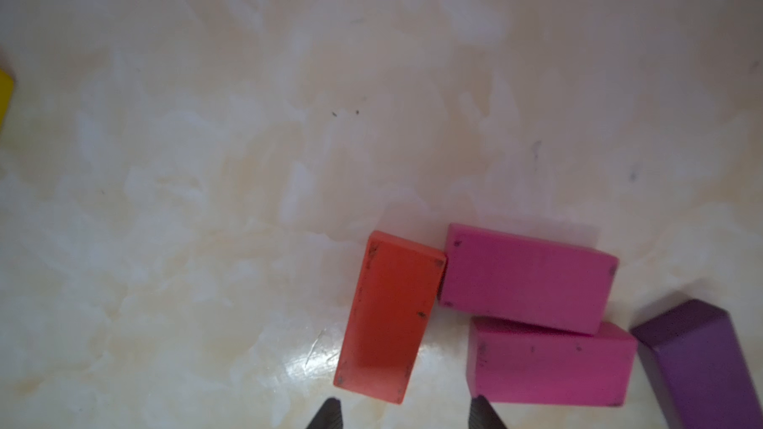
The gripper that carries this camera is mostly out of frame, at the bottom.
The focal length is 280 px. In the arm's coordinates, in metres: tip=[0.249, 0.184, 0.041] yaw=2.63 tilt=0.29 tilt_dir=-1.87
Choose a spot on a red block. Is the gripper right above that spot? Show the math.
Red block: at (389, 319)
Going straight down, the gripper lands at: (404, 385)
Error right in the picture ≈ -0.006 m
Error up in the picture ≈ 0.025 m
Picture right, in the arm's axes = (cos(yaw), sin(yaw)) = (cos(2.63), sin(2.63)) = (-0.872, 0.490)
Picture up, in the arm's axes = (-sin(yaw), cos(yaw)) = (-0.490, -0.872)
Move = error right * picture right + error up * picture up = -0.006 * (-0.872, 0.490) + 0.025 * (-0.490, -0.872) = (-0.007, -0.025) m
Target = tip + move = (0.249, 0.184) + (-0.007, -0.025) = (0.242, 0.159) m
Distance to move = sqrt((-0.007)^2 + (-0.025)^2) = 0.026 m
Lined up (within 0.02 m)? 0.026 >= 0.02, so no
